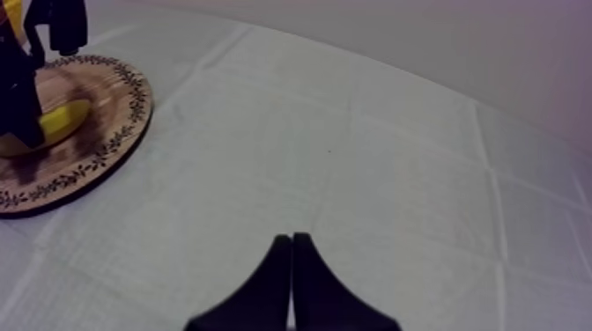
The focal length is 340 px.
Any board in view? yes
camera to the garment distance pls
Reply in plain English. I can't see the garment here.
